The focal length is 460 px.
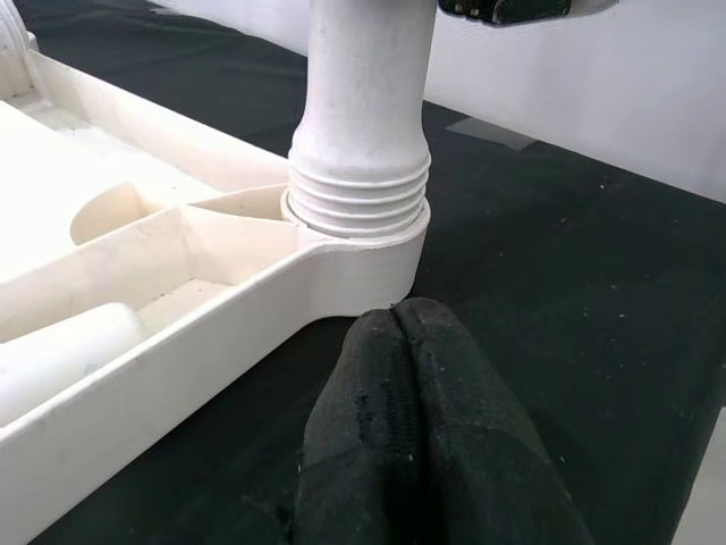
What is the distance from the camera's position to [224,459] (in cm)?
15.2

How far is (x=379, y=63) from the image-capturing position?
0.484ft

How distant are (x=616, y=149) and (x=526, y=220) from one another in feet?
0.465

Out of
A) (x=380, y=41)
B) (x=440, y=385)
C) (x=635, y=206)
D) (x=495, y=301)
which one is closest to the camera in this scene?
(x=440, y=385)

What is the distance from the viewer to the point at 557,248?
0.268 metres

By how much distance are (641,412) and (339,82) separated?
0.559 ft

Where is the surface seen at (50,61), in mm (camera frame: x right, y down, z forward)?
(-239, -158, 346)

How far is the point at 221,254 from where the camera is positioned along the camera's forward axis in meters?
0.197

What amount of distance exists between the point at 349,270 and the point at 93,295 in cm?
9.8

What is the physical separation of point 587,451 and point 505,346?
53 mm

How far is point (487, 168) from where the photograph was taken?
33.7cm

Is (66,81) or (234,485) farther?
(66,81)

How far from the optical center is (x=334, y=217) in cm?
17.3

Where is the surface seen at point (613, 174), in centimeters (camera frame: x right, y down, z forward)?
(18.3, -7.2, 34.1)

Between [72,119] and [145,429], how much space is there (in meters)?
0.314

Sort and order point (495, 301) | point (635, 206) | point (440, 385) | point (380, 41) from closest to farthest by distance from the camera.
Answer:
point (440, 385) → point (380, 41) → point (495, 301) → point (635, 206)

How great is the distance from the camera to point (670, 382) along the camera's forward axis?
196 millimetres

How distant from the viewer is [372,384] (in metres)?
0.067

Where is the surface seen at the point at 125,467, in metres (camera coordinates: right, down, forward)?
(-0.074, 0.060, 0.141)

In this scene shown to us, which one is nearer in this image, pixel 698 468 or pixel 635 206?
pixel 698 468

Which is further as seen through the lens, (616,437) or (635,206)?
(635,206)

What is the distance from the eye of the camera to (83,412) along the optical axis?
0.114 m

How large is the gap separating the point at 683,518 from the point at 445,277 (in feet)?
0.436
